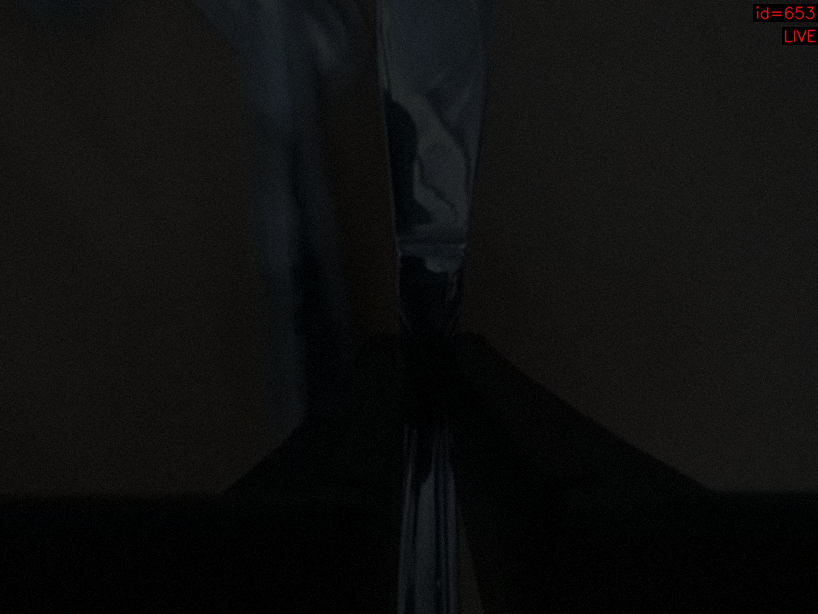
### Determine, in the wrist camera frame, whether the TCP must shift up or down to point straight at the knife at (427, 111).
Direction: up.

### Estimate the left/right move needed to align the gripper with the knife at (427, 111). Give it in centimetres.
Roughly 0.1 cm to the right for the knife at (427, 111).

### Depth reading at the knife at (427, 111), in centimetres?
About 11.0 cm.

